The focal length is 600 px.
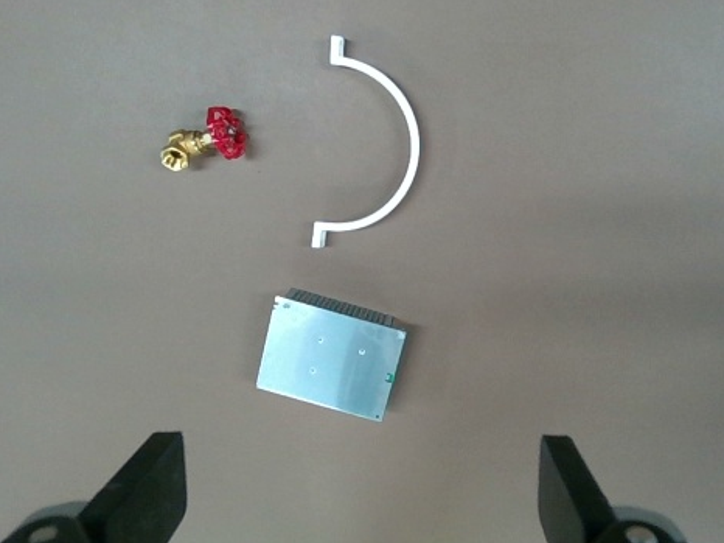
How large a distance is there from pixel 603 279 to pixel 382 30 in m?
0.32

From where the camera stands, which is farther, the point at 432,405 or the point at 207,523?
the point at 207,523

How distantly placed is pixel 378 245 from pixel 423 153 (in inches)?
3.95

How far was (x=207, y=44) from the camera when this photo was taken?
57.3 centimetres

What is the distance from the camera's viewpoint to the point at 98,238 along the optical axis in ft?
2.08

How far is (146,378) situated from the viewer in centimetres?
66.5

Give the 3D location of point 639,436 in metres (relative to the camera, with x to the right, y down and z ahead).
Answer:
(0.286, 0.170, 0.610)

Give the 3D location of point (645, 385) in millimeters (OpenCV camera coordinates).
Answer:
(287, 115, 596)

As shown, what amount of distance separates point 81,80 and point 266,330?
30.7 centimetres

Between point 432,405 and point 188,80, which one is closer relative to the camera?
point 188,80

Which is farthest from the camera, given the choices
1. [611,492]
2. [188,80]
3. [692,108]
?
[611,492]

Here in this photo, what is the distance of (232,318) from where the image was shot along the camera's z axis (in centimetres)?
63.6

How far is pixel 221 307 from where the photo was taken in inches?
24.99

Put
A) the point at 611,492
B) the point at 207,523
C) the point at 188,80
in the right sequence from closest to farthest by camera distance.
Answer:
the point at 188,80 < the point at 611,492 < the point at 207,523

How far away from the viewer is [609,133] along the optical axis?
54.3 cm

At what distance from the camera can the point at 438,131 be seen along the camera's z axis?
0.56 metres

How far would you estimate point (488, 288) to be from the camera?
1.947 feet

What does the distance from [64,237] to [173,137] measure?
16.9cm

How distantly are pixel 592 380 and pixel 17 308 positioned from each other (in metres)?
0.61

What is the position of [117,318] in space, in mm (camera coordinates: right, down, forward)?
(-257, 48, 653)

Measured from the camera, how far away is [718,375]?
584 millimetres

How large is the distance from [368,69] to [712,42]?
0.31 metres

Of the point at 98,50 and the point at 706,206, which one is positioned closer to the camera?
the point at 706,206
